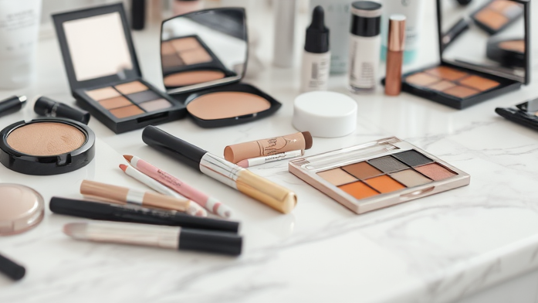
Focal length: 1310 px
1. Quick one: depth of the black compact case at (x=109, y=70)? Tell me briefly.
Looking through the camera, the black compact case at (x=109, y=70) is about 110.0 cm away.
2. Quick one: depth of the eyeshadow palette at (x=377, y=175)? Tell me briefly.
Looking through the camera, the eyeshadow palette at (x=377, y=175) is about 96.6 cm away.
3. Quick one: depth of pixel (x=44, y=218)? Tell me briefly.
Looking through the camera, pixel (x=44, y=218) is about 91.9 cm away.
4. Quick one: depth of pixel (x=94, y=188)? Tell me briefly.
Looking through the camera, pixel (x=94, y=188) is about 93.2 cm away.
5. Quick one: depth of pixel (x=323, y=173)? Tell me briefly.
Looking through the camera, pixel (x=323, y=173) is about 96.6 cm away.
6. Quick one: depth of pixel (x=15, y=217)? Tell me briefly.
Looking through the camera, pixel (x=15, y=217) is about 90.4 cm away.
